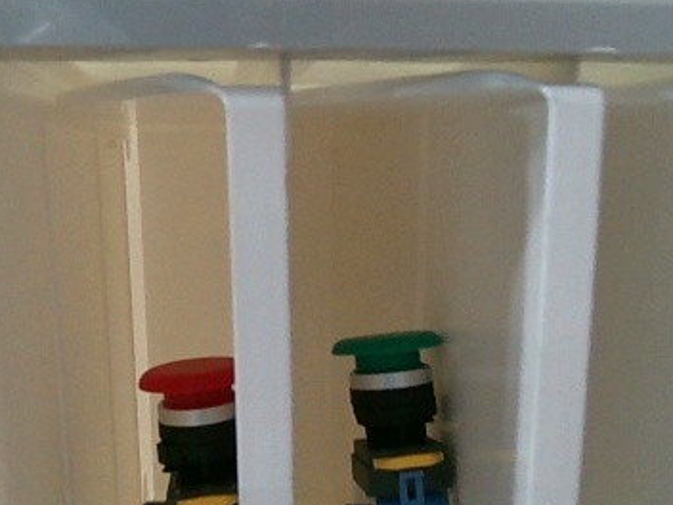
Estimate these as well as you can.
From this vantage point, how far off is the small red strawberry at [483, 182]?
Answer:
This image doesn't seem to have a small red strawberry in it.
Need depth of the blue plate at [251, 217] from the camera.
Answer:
I can't tell, because I don't see any blue plate.
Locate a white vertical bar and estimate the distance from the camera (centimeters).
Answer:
[259, 398], 15.5cm
